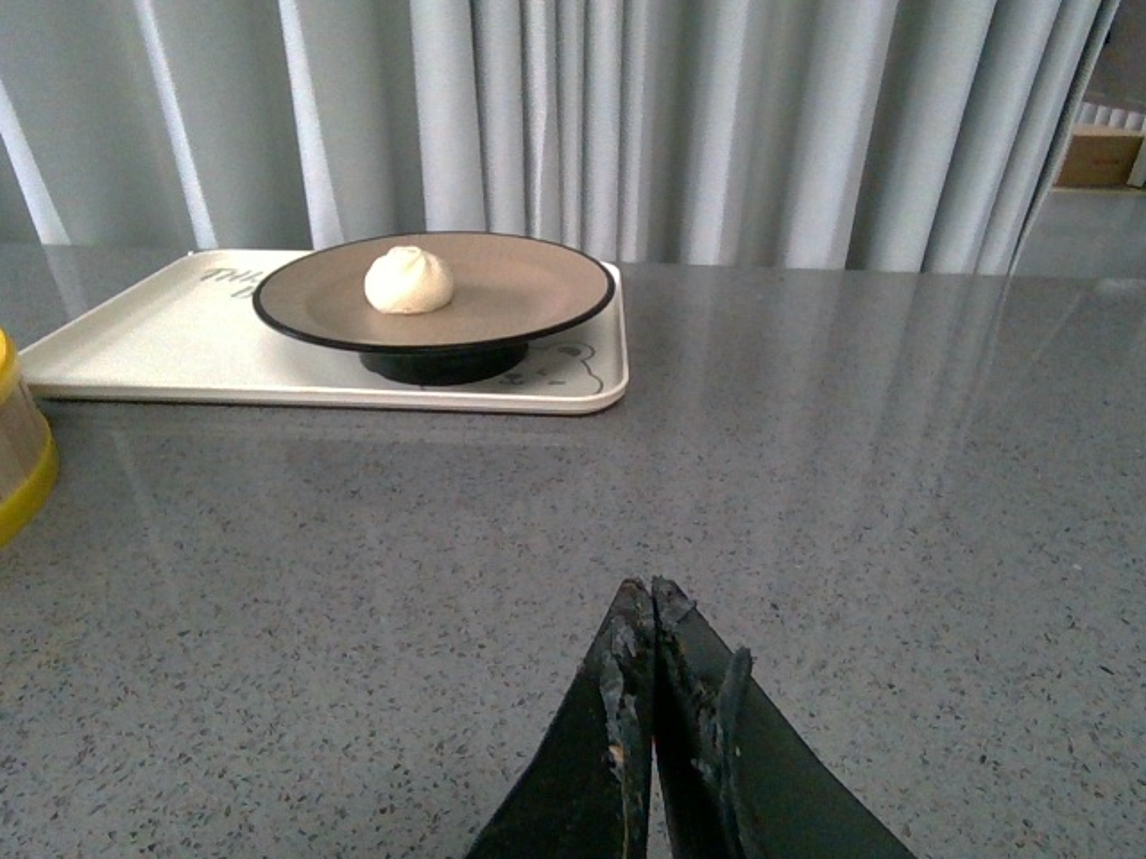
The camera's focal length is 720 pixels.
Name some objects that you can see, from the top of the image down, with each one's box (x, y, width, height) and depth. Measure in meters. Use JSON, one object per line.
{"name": "white curtain", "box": [0, 0, 1117, 272], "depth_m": 0.639}
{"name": "brown round plate", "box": [254, 233, 362, 123], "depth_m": 0.514}
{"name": "white rectangular tray", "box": [21, 251, 608, 162], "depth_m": 0.512}
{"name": "yellow cup", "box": [0, 329, 59, 217], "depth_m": 0.324}

